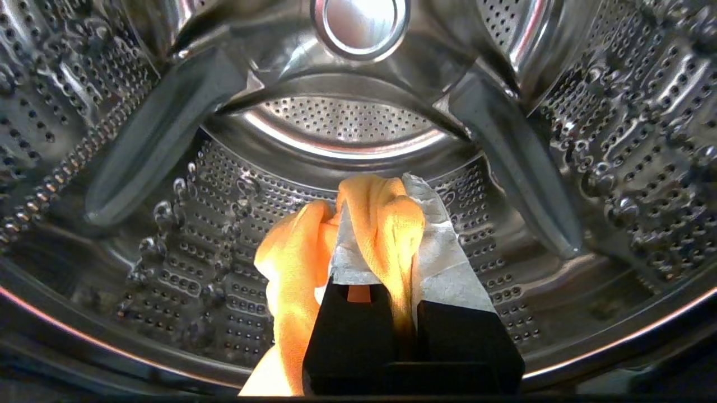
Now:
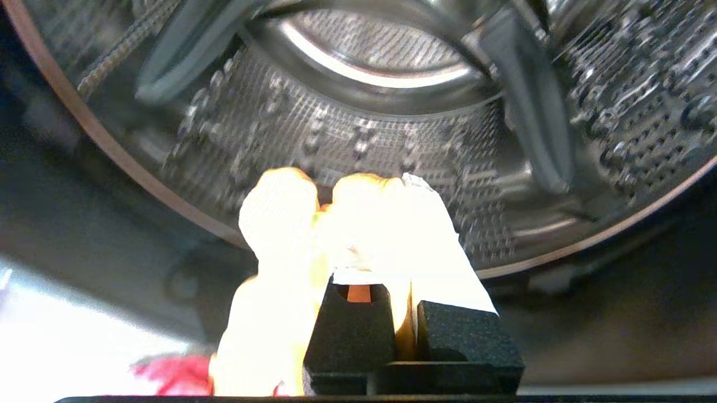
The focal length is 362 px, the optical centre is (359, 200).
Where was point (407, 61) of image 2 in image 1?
[380, 133]
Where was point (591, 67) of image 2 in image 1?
[571, 120]
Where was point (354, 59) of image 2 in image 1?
[326, 137]
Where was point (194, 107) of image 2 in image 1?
[156, 218]
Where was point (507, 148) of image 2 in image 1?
[501, 210]
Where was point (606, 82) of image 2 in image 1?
[591, 134]
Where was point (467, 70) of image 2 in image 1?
[442, 135]
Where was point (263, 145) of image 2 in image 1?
[239, 245]
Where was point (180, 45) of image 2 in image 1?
[135, 155]
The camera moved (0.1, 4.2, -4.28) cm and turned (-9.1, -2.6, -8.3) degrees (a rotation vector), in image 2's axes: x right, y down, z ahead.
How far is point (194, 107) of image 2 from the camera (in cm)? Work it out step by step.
Same point in image 1: (156, 218)
Lens distortion: small
Without the rotation = (156, 218) rotated by (9.1, 2.6, 8.3) degrees = (179, 133)
Disparity in y = 133 - 107 = 26 px
Pixels from centre = 133 - 200 = -67 px
Depth = (focal length * move down - pixels from centre * move ahead) / disparity = (362 * 4.2 - (-67) * (-4.28)) / 26 = (1520.4 - 286.76) / 26 = 1233.64 / 26 = 47.4 cm
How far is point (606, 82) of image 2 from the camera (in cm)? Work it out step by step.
Same point in image 1: (591, 134)
Lens distortion: small
Without the rotation = (591, 134) rotated by (9.1, 2.6, 8.3) degrees = (636, 108)
Disparity in x = 636 - 606 = 30 px
Pixels from centre = 636 - 359 = 277 px
Depth = (focal length * move right - pixels from centre * move ahead) / disparity = (362 * 0.1 - 277 * (-4.28)) / 30 = (36.2 - (-1185.56)) / 30 = 1221.76 / 30 = 40.7 cm
